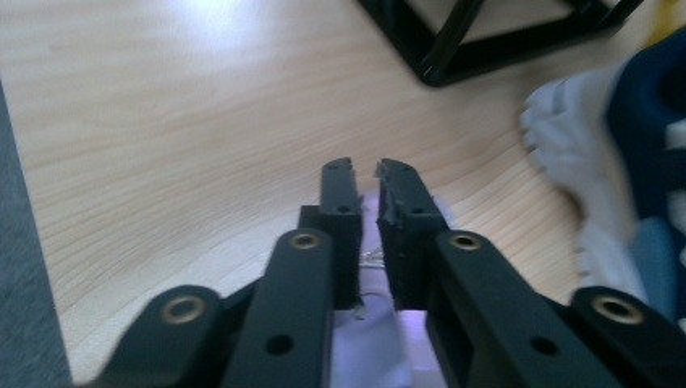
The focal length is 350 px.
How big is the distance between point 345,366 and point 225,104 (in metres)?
0.168

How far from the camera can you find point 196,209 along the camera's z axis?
0.615ft

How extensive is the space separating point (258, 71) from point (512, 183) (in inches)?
7.48

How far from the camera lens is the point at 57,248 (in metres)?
0.165

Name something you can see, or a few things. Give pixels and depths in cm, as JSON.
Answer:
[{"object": "sandal", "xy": [381, 348], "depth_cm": 17.1}]

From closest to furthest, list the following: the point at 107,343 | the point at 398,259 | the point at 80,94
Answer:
the point at 398,259, the point at 107,343, the point at 80,94

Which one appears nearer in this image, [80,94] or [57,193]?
[57,193]

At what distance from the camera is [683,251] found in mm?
173

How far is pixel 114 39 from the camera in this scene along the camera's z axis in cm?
22.8

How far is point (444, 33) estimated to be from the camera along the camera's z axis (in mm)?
236

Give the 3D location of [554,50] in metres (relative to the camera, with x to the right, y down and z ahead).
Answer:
(0.194, -0.132, 0.319)

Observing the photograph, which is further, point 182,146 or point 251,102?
point 251,102

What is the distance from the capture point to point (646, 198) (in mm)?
185

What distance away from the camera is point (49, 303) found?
160 mm

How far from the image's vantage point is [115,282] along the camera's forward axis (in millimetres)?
164

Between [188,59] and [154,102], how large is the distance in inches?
1.65

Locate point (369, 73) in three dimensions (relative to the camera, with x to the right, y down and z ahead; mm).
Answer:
(20, -90, 261)

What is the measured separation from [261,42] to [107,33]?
0.326 ft
